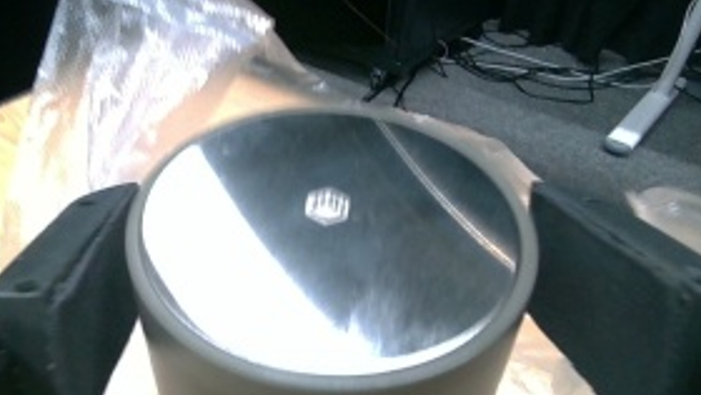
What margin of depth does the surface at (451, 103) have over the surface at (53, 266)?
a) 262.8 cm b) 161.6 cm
b
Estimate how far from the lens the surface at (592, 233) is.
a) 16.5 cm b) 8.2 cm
b
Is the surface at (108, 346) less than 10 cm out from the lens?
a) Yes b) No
a
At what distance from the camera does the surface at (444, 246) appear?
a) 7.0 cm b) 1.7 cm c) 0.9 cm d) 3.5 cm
a
